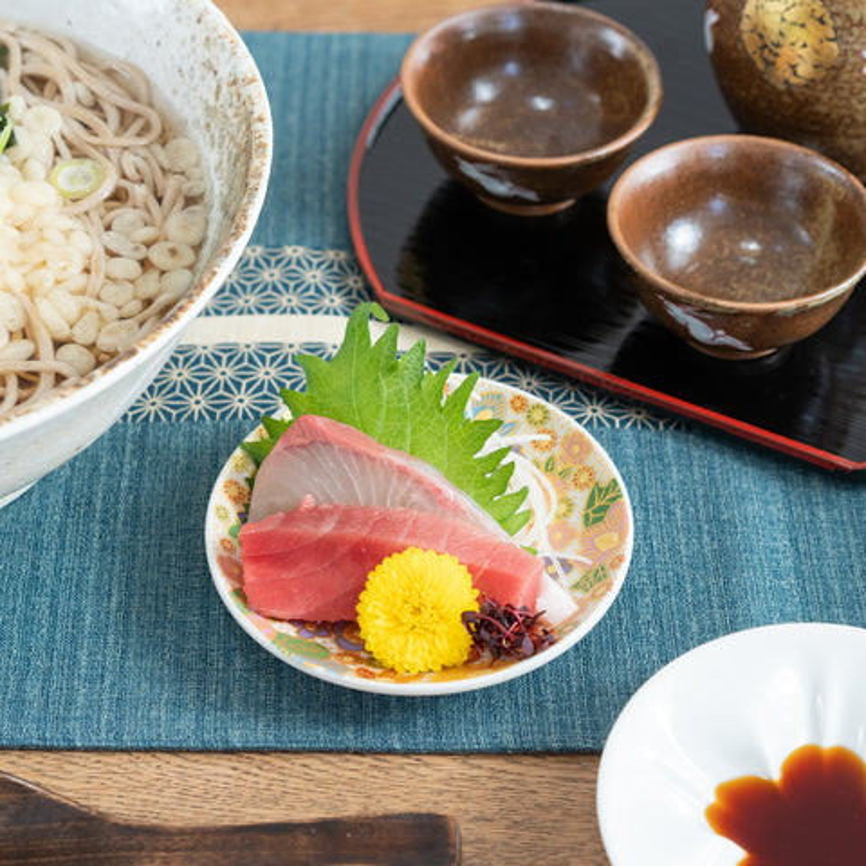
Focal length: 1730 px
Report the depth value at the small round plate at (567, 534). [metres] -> 0.498
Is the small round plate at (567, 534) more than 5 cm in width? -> yes
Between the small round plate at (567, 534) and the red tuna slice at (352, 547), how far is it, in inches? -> 2.7
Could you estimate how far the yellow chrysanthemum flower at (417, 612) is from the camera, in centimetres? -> 45.3
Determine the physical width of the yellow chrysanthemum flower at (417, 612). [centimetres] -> 3.3
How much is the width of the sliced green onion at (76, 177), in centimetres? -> 1.6
